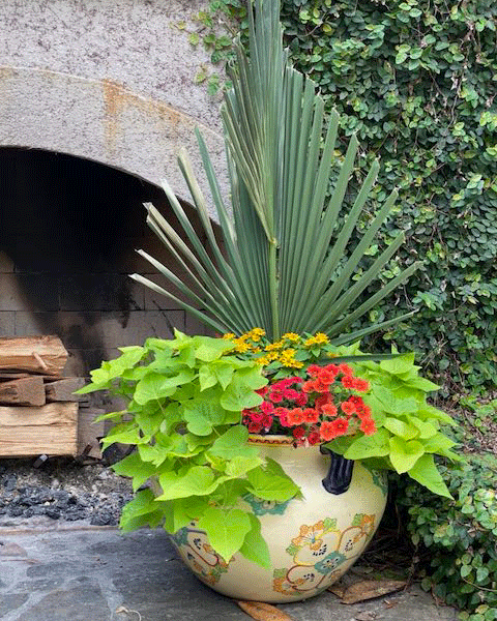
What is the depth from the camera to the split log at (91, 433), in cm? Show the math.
Opposite edges: (92, 407), (91, 457)
Real size parallel to the image plane ≈ 22.8 cm
Size in the image = √((92 - 91)² + (457 - 407)²) = 50 px
Focal length ≈ 870 px
Distance = focal length · real size / size in the image = 870 · 22.8 / 50 = 396.7 cm
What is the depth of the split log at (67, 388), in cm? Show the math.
Opposite edges: (45, 385), (85, 384)
Real size parallel to the image plane ≈ 17.4 cm
Size in the image = √((85 - 45)² + (385 - 384)²) = 40 px
Distance = focal length · real size / size in the image = 870 · 17.4 / 40 = 378.4 cm
